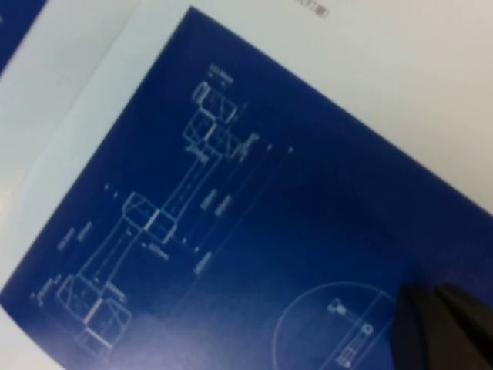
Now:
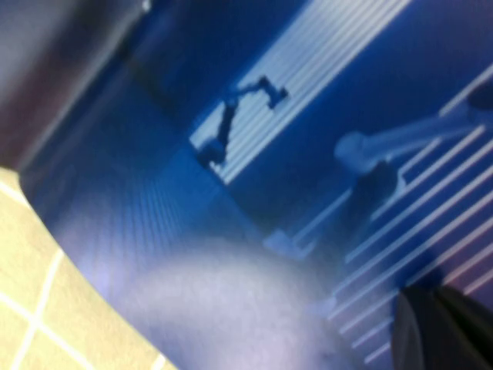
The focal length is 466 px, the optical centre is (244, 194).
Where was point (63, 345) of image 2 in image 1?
out of view
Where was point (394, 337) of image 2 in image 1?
on the gripper
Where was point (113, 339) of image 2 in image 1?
out of view
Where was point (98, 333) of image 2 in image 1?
out of view
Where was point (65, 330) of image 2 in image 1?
out of view
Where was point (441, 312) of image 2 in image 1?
on the gripper
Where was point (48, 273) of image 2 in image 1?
out of view
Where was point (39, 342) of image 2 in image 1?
out of view
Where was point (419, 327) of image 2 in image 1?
on the gripper
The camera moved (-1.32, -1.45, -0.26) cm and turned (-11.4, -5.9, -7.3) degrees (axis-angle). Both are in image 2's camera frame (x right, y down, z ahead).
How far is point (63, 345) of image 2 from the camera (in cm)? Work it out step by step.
In image 1: out of view, so can't triangulate
Depth by eye ≈ 17.0 cm
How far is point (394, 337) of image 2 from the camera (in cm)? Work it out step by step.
In image 1: it moves with the camera, so can't triangulate
Depth by eye ≈ 12.0 cm
